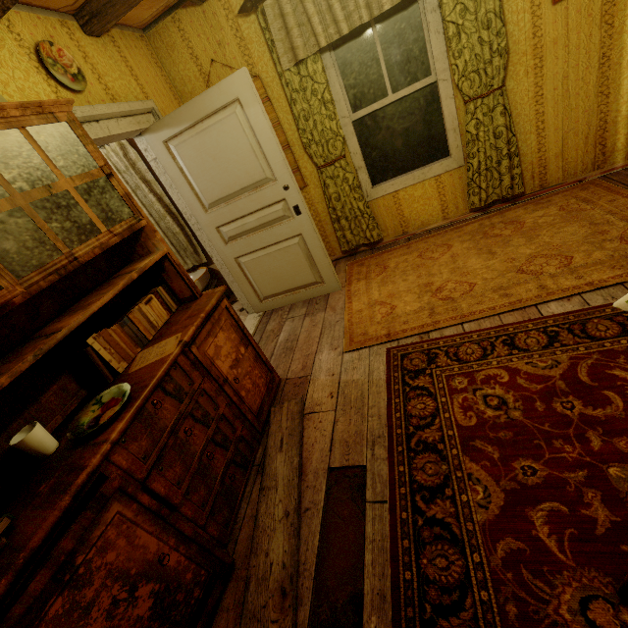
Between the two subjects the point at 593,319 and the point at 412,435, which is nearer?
the point at 412,435

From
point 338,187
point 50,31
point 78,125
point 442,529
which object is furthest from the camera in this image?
point 338,187

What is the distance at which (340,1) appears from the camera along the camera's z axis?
259 cm

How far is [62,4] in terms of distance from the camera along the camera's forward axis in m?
2.19

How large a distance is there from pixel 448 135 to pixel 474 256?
1.29 meters

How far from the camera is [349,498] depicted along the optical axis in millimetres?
1675

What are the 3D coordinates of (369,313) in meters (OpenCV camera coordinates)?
(0.51, 0.00, 2.88)

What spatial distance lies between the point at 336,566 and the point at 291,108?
12.0 ft

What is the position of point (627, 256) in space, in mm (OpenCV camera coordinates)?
(2161, -396, 2164)

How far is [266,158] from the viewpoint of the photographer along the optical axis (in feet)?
9.05

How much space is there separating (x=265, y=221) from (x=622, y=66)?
3.35m

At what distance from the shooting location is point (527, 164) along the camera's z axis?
3195 millimetres

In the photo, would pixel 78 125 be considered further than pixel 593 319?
No

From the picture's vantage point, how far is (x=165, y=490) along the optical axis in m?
1.45

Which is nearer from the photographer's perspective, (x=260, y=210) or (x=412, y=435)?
(x=412, y=435)

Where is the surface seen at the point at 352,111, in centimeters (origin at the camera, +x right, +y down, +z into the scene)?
(40, -209, 324)

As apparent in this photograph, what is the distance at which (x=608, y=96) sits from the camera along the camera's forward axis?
279 cm

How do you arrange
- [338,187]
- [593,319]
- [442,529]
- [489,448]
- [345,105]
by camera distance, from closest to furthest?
[442,529]
[489,448]
[593,319]
[345,105]
[338,187]

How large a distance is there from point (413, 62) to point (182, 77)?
231cm

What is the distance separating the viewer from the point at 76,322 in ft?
4.65

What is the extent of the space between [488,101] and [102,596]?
13.7 ft

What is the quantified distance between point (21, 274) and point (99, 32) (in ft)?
8.00

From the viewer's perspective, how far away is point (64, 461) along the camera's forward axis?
127 cm
